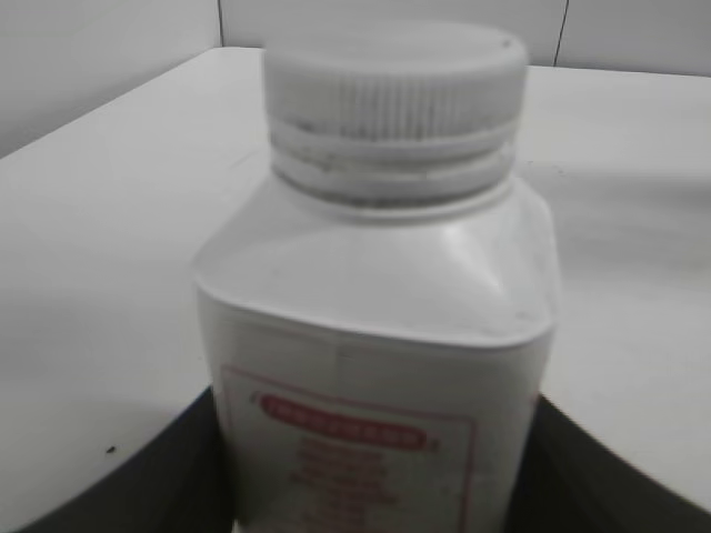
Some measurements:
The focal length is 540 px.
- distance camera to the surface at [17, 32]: 39.7 centimetres
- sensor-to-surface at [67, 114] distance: 45.6 centimetres
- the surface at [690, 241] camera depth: 30.9 centimetres
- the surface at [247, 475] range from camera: 9.2 centimetres
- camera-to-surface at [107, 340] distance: 22.6 centimetres
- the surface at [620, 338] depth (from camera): 23.3 centimetres
